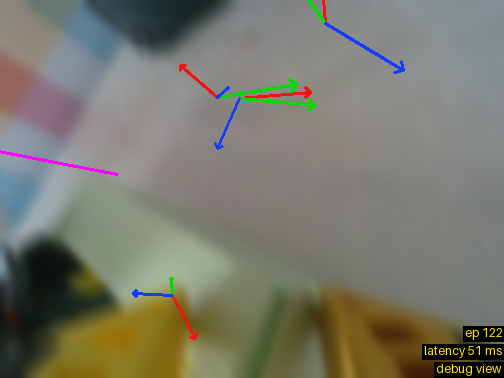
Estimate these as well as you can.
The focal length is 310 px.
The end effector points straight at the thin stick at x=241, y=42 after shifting 0.9cm to the left and 6.9cm up.
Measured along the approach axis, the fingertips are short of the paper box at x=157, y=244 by 3.3cm.
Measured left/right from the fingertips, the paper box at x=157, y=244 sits 3.8cm to the left.
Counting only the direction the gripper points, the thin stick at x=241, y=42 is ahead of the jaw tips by 28.5cm.
